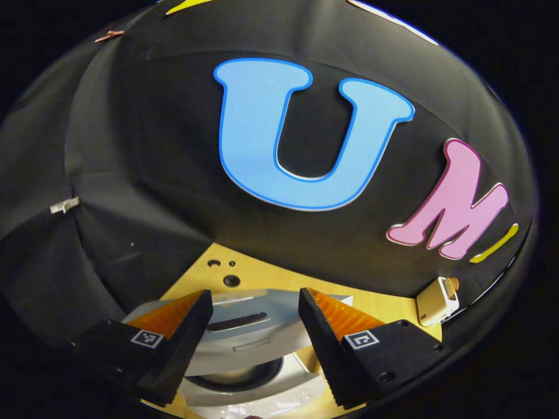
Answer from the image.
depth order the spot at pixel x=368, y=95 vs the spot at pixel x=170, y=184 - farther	the spot at pixel x=170, y=184
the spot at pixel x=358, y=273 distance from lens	51cm
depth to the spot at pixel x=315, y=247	47cm
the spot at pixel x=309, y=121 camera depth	27cm
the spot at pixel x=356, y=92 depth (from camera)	22cm
